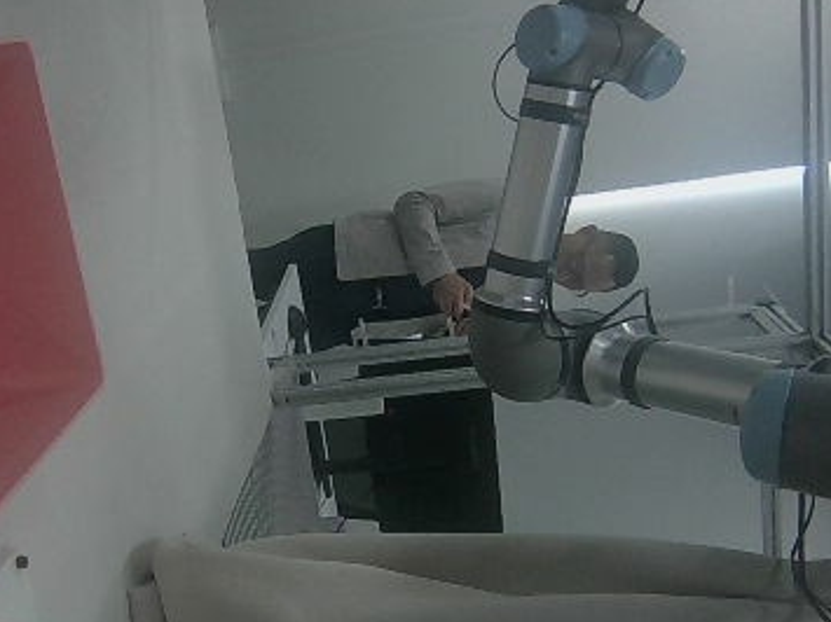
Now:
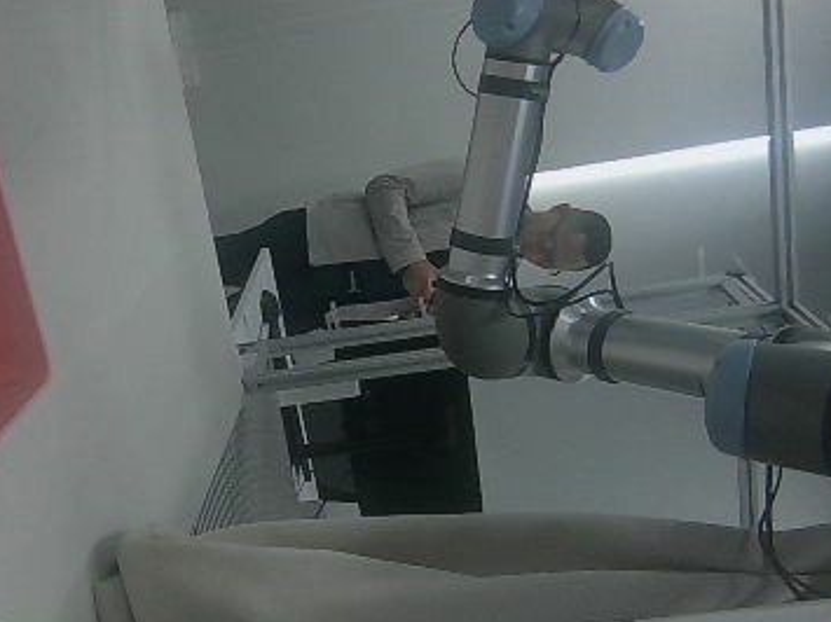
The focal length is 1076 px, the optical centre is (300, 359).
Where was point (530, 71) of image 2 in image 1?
[571, 96]
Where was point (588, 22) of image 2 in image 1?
[630, 50]
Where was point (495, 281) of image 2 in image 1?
[530, 303]
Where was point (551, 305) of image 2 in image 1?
[585, 329]
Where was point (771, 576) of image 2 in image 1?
[803, 605]
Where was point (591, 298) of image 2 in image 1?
[624, 323]
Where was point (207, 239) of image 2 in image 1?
[241, 252]
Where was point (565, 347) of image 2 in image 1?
[598, 371]
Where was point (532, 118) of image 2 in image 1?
[572, 142]
